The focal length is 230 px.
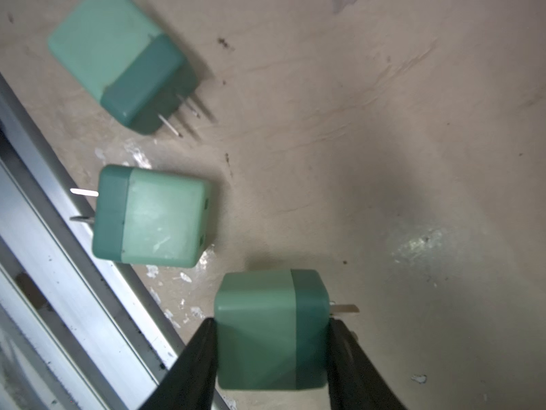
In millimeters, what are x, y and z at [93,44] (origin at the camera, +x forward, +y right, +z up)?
(96, -76, 63)

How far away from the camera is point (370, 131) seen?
0.451ft

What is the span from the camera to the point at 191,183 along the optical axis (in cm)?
10.6

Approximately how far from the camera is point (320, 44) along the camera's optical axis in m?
0.131

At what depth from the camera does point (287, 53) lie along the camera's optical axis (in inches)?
5.10

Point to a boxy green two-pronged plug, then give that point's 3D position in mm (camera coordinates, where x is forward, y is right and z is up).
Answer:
(269, 301), at (84, -1, -33)

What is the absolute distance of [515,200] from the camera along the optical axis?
0.494ft

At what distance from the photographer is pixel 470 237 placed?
14.9cm

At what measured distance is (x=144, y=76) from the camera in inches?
3.88

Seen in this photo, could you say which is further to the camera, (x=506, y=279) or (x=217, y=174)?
(x=506, y=279)

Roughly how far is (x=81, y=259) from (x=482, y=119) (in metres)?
0.252

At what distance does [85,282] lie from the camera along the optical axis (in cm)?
12.8

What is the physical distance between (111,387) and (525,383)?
272 mm

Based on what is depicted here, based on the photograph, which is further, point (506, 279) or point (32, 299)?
point (506, 279)

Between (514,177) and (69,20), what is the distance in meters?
0.255

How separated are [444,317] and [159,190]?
0.187 m

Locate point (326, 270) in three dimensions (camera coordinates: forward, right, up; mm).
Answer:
(141, 33, -37)

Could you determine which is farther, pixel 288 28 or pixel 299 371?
pixel 288 28
